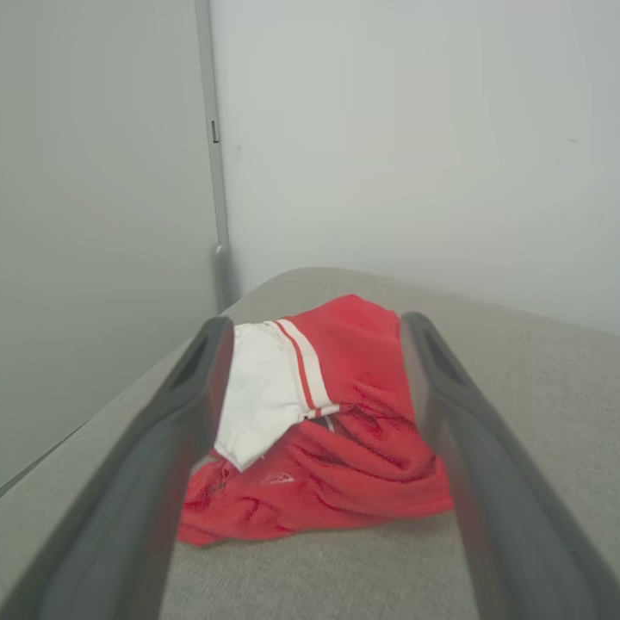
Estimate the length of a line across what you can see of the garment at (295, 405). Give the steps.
Actual size ≈ 14.8 cm
Opposite edges: (281, 320), (316, 528)
Size in the image = √((316 − 281)² + (528 − 320)²) = 211 px
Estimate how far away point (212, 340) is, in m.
0.095
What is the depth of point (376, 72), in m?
0.592
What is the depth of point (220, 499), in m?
0.246
